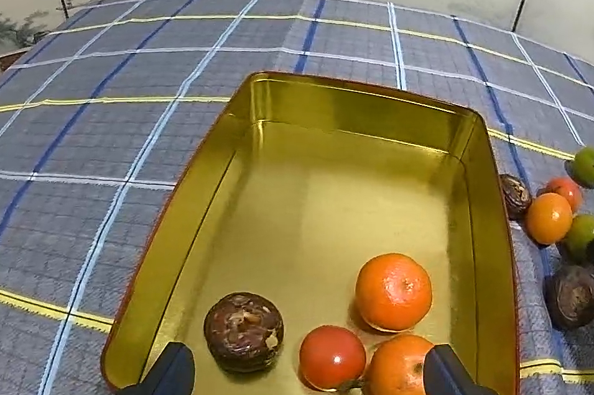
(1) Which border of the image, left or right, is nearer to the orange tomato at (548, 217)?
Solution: Right.
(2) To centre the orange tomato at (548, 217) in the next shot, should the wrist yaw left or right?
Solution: Right.
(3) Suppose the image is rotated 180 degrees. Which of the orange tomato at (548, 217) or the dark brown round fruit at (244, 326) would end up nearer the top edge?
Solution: The dark brown round fruit.
